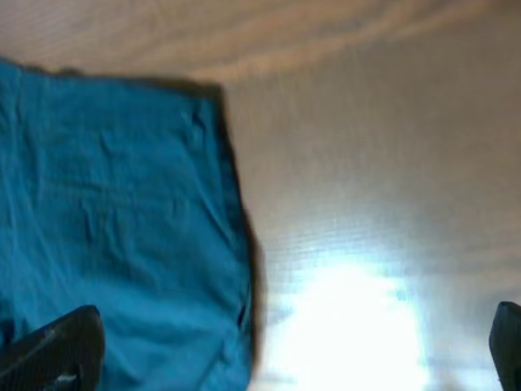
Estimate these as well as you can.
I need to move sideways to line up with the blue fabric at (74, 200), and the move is 8.2 in left.
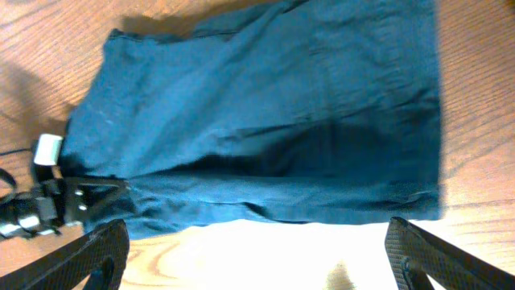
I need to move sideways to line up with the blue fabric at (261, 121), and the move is 0.3 in right.
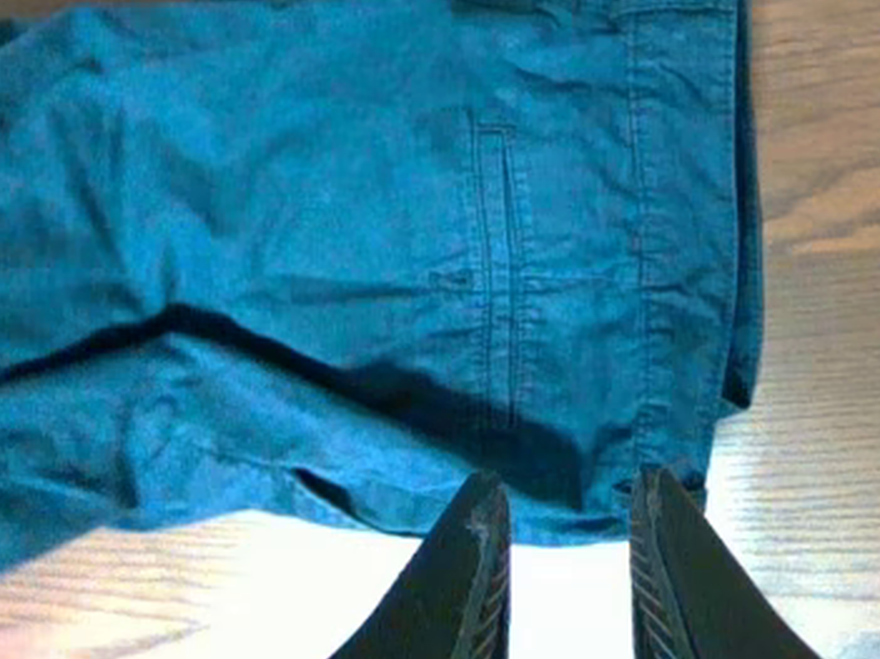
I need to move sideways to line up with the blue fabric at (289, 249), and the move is 4.9 in left.
